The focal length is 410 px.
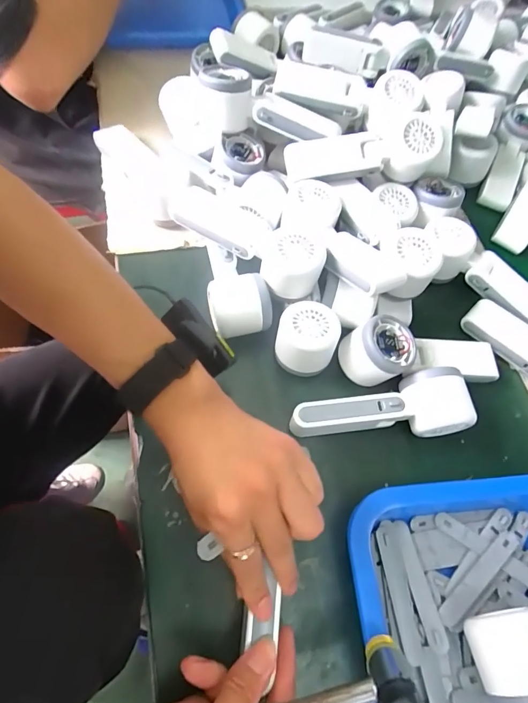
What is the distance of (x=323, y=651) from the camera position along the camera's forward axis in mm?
311

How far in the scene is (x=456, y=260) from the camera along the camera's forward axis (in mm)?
445

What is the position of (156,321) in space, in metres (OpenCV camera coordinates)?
(-0.082, -0.022, 0.306)

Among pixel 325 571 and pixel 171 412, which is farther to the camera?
pixel 325 571

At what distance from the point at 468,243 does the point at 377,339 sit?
17.6 cm

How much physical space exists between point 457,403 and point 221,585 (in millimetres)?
250

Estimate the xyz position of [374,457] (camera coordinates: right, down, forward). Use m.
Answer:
(0.105, 0.101, 0.385)

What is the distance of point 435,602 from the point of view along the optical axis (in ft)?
1.067

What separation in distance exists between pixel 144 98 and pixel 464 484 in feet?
2.223

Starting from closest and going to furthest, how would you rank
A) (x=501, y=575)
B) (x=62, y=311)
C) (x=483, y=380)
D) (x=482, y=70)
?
(x=62, y=311)
(x=501, y=575)
(x=483, y=380)
(x=482, y=70)

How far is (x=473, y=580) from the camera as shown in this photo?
33.2cm

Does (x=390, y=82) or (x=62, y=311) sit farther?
(x=390, y=82)

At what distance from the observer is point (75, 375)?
1.866ft

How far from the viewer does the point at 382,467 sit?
383 millimetres

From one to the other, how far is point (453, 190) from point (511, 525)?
0.361 m

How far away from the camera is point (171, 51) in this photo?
651 mm

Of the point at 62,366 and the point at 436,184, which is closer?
the point at 436,184

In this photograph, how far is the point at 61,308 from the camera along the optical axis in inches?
11.32

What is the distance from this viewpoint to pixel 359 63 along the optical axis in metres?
0.524

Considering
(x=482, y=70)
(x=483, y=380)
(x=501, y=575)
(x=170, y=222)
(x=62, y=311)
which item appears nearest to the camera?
(x=62, y=311)

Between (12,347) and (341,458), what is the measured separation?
2.027ft

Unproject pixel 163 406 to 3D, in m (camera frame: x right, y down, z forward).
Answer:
(-0.073, 0.040, 0.291)

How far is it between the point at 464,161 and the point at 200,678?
614mm
